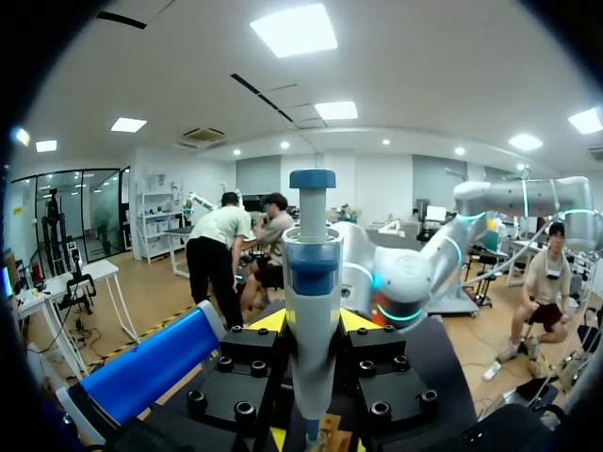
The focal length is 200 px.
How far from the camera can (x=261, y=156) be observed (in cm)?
562.9

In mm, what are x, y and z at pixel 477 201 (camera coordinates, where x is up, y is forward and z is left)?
(93, 395, -448)

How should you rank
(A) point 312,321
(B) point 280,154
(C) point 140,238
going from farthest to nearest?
1. (B) point 280,154
2. (C) point 140,238
3. (A) point 312,321

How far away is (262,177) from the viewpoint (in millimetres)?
5776

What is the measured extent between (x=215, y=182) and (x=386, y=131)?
4772 mm

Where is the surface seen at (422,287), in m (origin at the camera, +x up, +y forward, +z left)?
(-0.081, 0.269, -0.174)

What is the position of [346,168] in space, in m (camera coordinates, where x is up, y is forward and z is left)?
(1.765, 4.991, -0.933)

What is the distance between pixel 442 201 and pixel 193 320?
229.90 inches

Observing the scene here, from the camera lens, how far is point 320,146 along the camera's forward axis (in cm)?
461.7

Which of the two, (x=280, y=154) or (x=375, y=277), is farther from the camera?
(x=280, y=154)

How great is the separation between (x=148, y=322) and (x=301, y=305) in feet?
7.738

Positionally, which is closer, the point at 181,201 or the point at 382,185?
the point at 181,201

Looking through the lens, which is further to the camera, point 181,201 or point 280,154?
point 280,154

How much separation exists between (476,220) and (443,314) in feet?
6.423

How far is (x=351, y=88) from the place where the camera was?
2.005m

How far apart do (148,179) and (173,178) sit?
0.758m

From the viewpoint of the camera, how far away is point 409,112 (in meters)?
2.411

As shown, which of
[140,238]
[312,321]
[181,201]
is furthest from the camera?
[181,201]

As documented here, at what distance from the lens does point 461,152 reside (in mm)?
3449

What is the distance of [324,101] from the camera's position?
7.905ft

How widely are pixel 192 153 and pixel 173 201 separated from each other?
1.378 meters

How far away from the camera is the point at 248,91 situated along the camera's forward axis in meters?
2.010

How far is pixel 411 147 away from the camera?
157.68 inches
